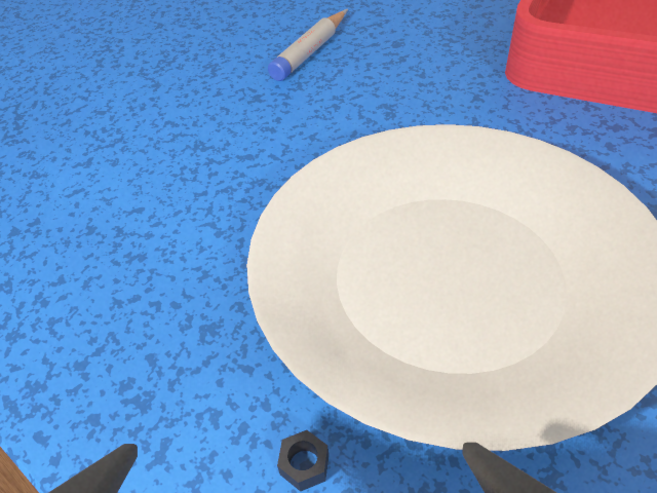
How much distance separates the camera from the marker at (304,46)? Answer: around 14.8 inches
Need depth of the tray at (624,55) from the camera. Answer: around 12.2 inches
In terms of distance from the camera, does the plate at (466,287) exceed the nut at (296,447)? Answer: yes
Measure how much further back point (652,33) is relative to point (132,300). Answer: around 4.5 inches
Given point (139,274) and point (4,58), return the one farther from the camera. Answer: point (4,58)
